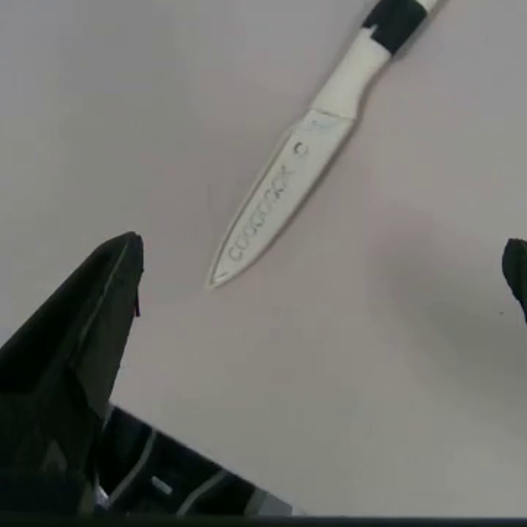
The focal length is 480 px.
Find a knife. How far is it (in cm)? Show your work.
Position in the image: (300, 161)
Opposite edges: (296, 124), (339, 153)
Span in the image = √((339 − 296)² + (153 − 124)²) = 52 px
Real span ≈ 3.0 cm
Depth = focal length × real span / span in the image = 480 × 3.0 / 52 = 27.7 cm
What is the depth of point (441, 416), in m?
0.26
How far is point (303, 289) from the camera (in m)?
0.27
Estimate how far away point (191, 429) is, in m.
0.29
